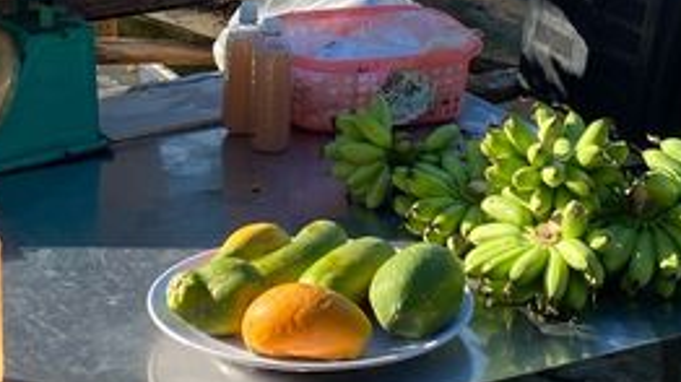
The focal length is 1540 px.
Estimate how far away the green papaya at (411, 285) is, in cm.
252.3
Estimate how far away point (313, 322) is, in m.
2.463
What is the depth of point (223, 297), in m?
2.582
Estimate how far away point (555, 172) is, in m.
2.844
